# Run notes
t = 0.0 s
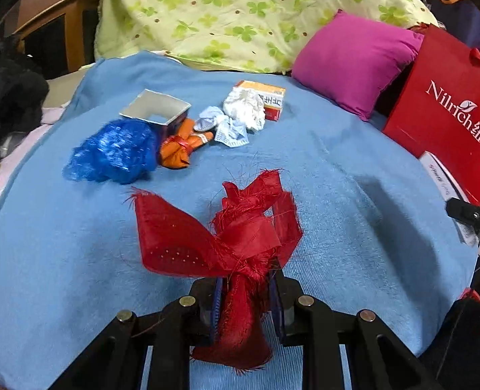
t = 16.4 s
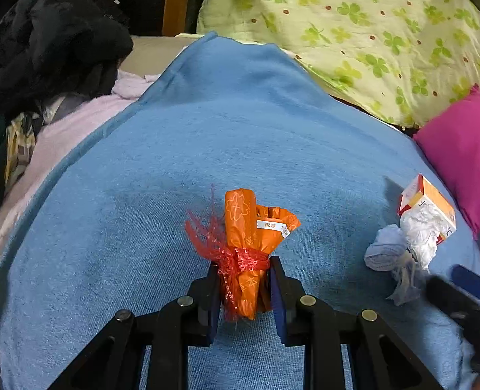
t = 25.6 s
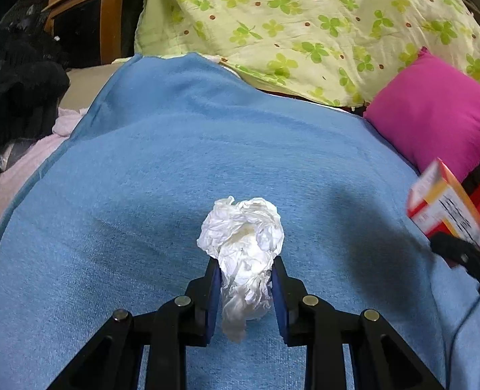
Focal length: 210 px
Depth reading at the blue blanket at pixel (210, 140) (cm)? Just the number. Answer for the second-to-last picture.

23.5

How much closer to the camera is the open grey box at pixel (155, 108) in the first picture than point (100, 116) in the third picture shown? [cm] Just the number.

11.3

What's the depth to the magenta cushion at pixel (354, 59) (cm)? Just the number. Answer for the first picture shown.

38.5

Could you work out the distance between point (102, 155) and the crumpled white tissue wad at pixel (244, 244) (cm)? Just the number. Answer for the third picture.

24.1

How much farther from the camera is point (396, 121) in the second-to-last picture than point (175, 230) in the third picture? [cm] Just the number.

37.5

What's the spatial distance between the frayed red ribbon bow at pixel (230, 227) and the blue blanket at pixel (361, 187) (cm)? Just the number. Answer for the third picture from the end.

19.4

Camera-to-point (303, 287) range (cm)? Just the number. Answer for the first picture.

13.8

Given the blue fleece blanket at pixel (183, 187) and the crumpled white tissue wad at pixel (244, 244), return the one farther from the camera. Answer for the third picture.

blue fleece blanket

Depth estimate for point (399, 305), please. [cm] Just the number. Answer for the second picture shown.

12.7

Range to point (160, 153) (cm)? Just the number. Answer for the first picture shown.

21.7

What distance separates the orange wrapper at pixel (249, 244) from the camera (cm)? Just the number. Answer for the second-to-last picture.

10.5

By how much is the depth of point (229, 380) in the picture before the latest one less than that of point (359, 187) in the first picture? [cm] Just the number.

13.8

